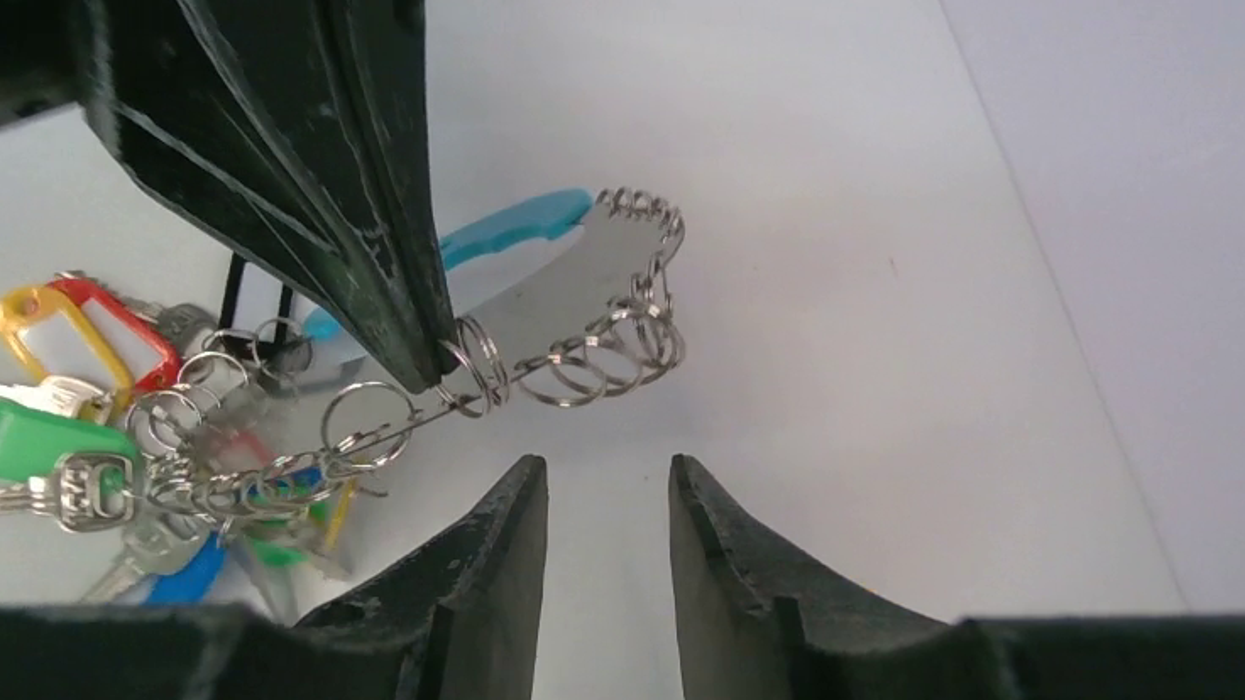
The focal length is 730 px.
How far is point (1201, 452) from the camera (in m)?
0.468
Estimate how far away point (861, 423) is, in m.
0.393
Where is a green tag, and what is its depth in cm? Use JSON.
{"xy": [9, 440], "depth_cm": 21.3}
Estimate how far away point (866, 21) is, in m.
0.516
